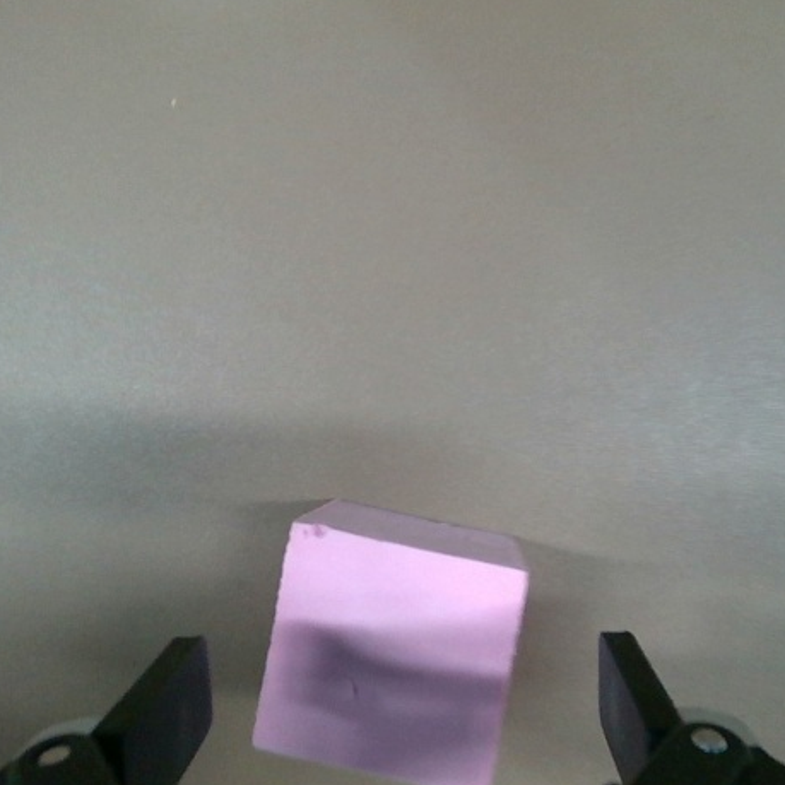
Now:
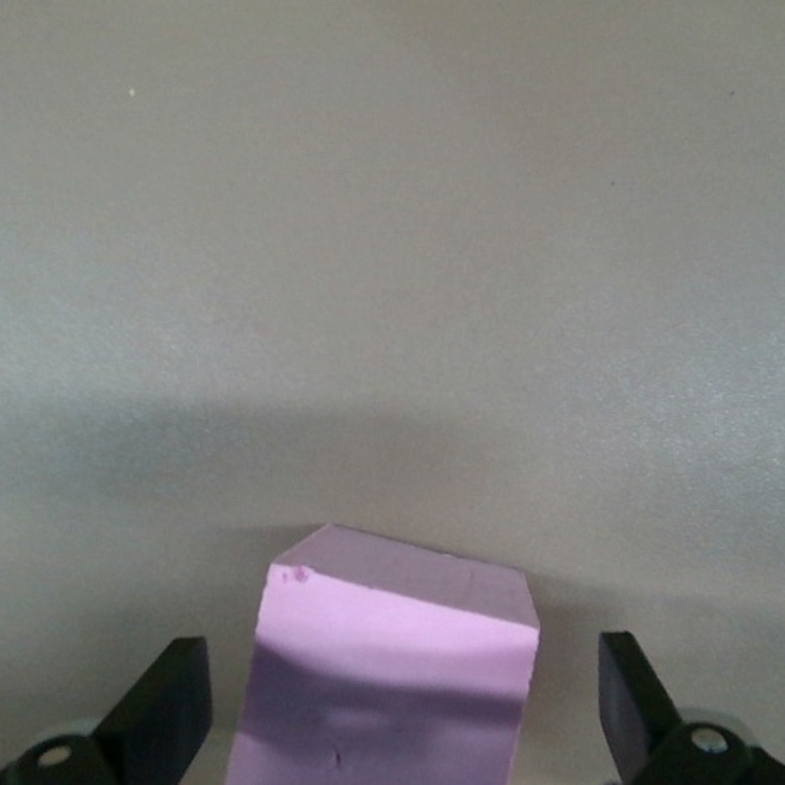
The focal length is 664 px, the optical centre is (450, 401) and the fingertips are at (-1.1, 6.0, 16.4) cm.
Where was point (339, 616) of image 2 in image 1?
[353, 566]
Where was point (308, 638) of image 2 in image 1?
[327, 587]
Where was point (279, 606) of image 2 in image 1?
[301, 558]
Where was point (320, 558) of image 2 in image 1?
[334, 520]
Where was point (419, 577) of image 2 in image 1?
[421, 536]
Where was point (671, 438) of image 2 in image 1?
[651, 422]
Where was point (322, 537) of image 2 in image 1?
[333, 507]
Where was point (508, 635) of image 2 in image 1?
[499, 578]
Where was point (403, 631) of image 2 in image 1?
[408, 578]
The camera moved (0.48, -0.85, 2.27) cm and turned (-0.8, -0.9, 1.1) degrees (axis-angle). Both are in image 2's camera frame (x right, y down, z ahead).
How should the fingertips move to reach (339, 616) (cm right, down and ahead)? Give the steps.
Same point in image 1: (353, 566)
Lens distortion: small
Corrected for the turn = (353, 566) rotated by (0.8, 0.9, -1.1) degrees = (367, 558)
Shift in y = 558 - 616 = -58 px
Pixels from centre = 558 - 401 = 157 px
Depth = (focal length * move down - pixels from centre * move ahead) / shift = (664 * (-0.85) - 157 * 2.27) / (-58) = (-564.4 - 356.39) / (-58) = -920.79 / (-58) = 15.9 cm
Right of the camera = (x - centre x) * depth / focal length = (339 - 450) * 15.9 / 664 = -2.7 cm
Down from the camera = (y - centre y) * depth / focal length = (616 - 401) * 15.9 / 664 = 5.1 cm
From the fingertips = (right, down, depth) - fingertips = (-2.7, 5.1, 15.9) - (-1.1, 6.0, 16.4) = (-1.6, -0.9, -0.5) cm
Would the fingertips close on that exact spot? yes
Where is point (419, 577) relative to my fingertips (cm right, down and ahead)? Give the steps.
Same point in image 1: (421, 536)
Lens distortion: small
Corrected for the turn = (421, 536) rotated by (0.8, 0.9, -1.1) degrees = (434, 527)
Shift in y = 527 - 577 = -50 px
Pixels from centre = 527 - 401 = 126 px
Depth = (focal length * move down - pixels from centre * move ahead) / shift = (664 * (-0.85) - 126 * 2.27) / (-50) = (-564.4 - 286.02) / (-50) = -850.42 / (-50) = 17.0 cm
Right of the camera = (x - centre x) * depth / focal length = (419 - 450) * 17.0 / 664 = -0.8 cm
Down from the camera = (y - centre y) * depth / focal length = (577 - 401) * 17.0 / 664 = 4.5 cm
From the fingertips = (right, down, depth) - fingertips = (-0.8, 4.5, 17.0) - (-1.1, 6.0, 16.4) = (0.3, -1.5, 0.6) cm
Would the fingertips close on that exact spot? maybe
